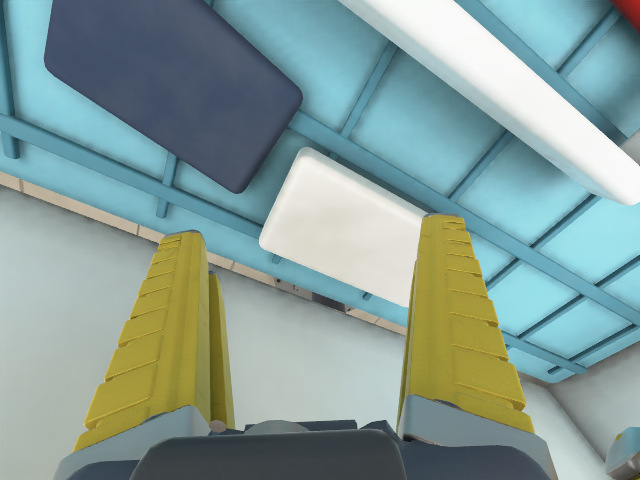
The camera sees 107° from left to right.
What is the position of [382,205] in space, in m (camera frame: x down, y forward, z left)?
(-0.027, 0.185, -0.049)

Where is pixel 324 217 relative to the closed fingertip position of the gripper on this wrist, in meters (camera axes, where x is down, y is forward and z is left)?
(-0.025, 0.043, -0.008)

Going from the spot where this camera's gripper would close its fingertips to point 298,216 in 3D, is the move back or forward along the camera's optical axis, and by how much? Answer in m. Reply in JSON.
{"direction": "forward", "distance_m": 0.042}

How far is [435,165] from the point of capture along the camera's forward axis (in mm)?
213

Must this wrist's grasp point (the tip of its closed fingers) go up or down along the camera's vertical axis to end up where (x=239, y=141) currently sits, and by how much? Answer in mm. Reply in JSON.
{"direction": "up", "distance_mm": 83}

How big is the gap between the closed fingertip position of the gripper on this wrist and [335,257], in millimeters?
66

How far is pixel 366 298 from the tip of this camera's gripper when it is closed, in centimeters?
16.9

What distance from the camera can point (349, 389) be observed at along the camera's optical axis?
24.0 centimetres

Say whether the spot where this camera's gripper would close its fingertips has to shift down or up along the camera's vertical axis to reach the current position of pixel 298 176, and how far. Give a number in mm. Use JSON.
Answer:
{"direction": "up", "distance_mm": 53}

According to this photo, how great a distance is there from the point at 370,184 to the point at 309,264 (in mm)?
87

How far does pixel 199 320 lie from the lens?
3.18 inches

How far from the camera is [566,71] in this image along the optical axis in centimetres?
17.3

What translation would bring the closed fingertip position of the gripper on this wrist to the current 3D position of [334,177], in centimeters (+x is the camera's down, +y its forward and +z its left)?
(-5.3, 2.7, -1.5)

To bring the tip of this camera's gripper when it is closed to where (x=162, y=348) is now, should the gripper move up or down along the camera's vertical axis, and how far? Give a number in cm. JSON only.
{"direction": "down", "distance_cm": 2.4}

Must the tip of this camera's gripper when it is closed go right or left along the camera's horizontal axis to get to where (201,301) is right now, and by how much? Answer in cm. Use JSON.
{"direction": "left", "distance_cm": 4.1}

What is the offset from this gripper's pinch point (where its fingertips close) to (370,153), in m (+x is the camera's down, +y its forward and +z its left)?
(-0.080, 0.054, -0.046)

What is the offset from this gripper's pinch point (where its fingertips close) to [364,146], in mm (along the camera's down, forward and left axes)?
(-87, 58, -42)

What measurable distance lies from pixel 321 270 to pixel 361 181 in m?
0.086

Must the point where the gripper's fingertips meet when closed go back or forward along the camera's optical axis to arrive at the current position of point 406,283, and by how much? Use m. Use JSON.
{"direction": "forward", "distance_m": 0.080}

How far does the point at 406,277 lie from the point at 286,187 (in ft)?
0.448
